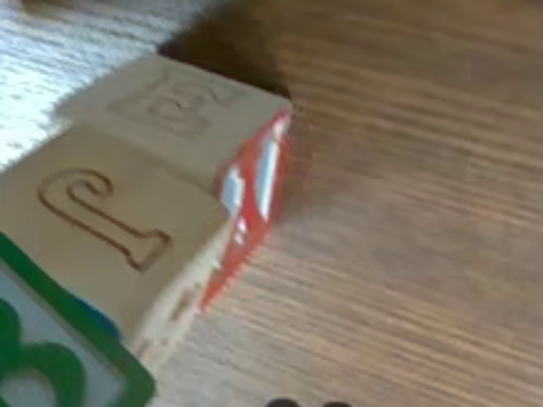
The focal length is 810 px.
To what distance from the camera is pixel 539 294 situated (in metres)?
0.142

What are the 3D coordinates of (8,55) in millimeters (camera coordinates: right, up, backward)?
(-55, 31, -170)

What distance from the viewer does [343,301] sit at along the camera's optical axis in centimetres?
16.2

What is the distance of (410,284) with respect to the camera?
0.503 ft

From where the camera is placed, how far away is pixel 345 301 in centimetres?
16.2

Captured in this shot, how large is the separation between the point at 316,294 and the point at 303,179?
2.6cm

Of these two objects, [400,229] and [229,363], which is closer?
[400,229]

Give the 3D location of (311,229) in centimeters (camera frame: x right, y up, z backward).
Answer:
(0.8, -0.5, -15.7)

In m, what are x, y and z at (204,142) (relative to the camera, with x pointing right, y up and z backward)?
(-0.010, 0.010, -0.129)

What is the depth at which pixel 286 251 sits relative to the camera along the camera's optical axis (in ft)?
0.534

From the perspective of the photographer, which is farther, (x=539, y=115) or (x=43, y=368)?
(x=539, y=115)

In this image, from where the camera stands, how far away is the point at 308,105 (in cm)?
14.4

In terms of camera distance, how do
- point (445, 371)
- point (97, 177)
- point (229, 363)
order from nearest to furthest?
1. point (97, 177)
2. point (445, 371)
3. point (229, 363)

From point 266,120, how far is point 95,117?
0.094 feet

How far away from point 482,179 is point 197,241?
53 mm

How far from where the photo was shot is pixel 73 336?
96 millimetres

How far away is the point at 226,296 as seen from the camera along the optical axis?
176 millimetres

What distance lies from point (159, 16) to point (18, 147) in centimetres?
5.3

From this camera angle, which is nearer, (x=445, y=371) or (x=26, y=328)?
(x=26, y=328)

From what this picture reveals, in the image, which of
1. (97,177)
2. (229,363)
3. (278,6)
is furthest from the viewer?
(229,363)

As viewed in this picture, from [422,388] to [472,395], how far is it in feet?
0.033

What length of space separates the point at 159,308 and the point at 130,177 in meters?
0.022

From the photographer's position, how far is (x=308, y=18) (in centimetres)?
13.6
